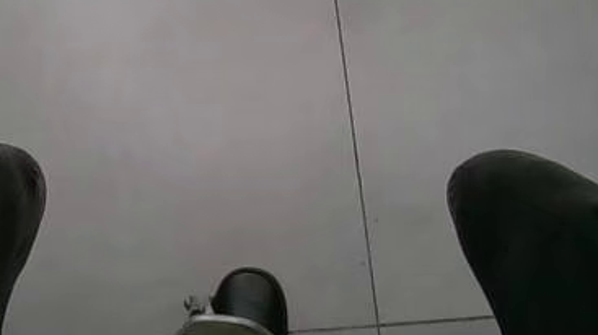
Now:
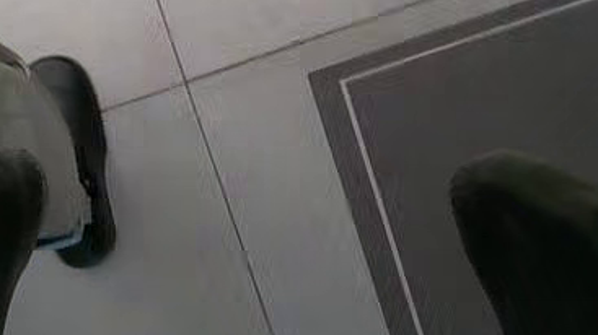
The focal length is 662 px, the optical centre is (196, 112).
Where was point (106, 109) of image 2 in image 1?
[293, 332]
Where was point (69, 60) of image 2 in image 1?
[269, 277]
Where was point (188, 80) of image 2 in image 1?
[381, 324]
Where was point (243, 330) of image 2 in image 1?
out of view
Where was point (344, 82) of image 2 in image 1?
out of view
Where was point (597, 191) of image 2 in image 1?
on the gripper
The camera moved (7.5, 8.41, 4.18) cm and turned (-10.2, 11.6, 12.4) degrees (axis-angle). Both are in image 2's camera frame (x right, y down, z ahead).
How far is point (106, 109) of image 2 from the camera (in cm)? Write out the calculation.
In image 1: (293, 332)
Lens distortion: small
With the camera's turn undone = (293, 332) rotated by (10.2, -11.6, -12.4) degrees = (188, 195)
Shift in y = 195 - 109 = 86 px
Pixels from centre = 195 - 112 = 83 px
Depth = (focal length * move down - pixels from centre * move ahead) / shift = (662 * 8.41 - 83 * 4.18) / 86 = (5567.42 - 346.94) / 86 = 5220.48 / 86 = 60.7 cm
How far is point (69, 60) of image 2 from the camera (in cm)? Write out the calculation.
In image 1: (269, 277)
Lens distortion: small
With the camera's turn undone = (269, 277) rotated by (10.2, -11.6, -12.4) degrees = (155, 151)
Shift in y = 151 - 60 = 91 px
Pixels from centre = 151 - 112 = 39 px
Depth = (focal length * move down - pixels from centre * move ahead) / shift = (662 * 8.41 - 39 * 4.18) / 91 = (5567.42 - 163.02) / 91 = 5404.4 / 91 = 59.4 cm
